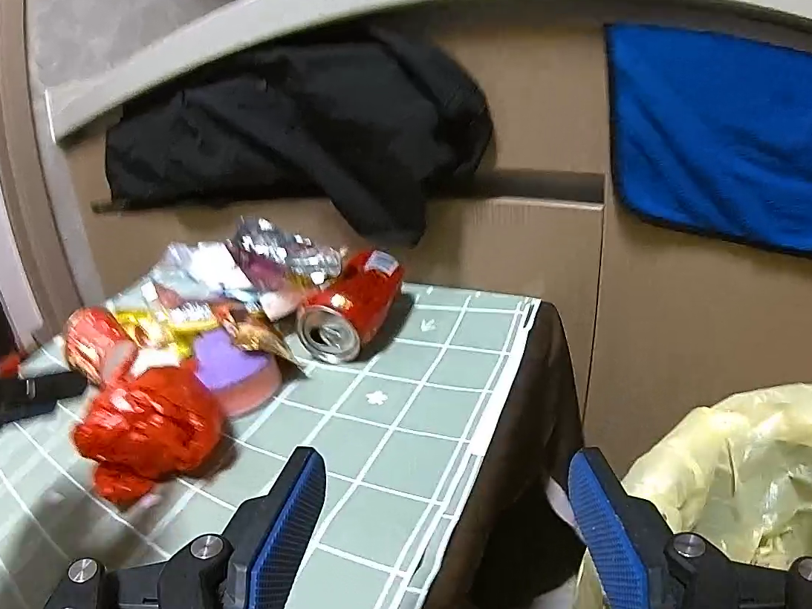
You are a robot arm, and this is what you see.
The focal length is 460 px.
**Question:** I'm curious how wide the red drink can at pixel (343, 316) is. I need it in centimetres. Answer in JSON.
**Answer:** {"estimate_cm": 5.1}

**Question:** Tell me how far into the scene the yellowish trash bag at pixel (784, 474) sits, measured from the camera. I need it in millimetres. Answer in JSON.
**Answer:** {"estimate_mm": 255}

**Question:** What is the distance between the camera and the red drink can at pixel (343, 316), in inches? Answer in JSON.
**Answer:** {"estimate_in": 13.3}

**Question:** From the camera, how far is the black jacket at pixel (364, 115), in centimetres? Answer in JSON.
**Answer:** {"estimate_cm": 36.4}

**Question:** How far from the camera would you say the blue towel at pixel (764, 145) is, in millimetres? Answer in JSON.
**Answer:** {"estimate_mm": 273}

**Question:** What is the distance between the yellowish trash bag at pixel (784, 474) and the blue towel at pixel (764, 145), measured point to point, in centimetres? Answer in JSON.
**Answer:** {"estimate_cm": 25.1}

